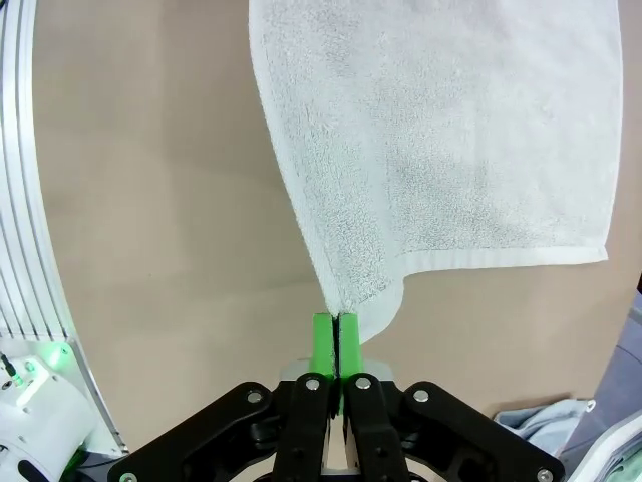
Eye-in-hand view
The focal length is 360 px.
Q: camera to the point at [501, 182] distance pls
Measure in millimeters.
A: around 251 mm
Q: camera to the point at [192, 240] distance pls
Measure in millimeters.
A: around 243 mm
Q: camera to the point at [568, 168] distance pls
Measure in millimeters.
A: around 253 mm
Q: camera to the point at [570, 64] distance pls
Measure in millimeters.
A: around 220 mm
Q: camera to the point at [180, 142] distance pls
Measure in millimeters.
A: around 218 mm
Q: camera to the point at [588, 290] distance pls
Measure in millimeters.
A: around 305 mm
